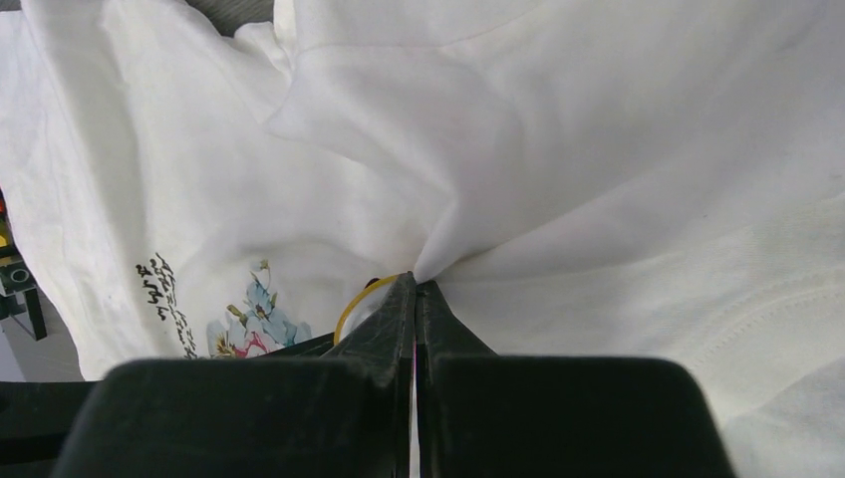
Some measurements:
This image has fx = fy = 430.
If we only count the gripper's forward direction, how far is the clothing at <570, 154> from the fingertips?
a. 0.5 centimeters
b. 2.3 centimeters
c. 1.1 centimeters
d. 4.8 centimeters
b.

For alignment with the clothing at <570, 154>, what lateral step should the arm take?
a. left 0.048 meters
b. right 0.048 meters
b.

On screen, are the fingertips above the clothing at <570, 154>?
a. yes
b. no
b.

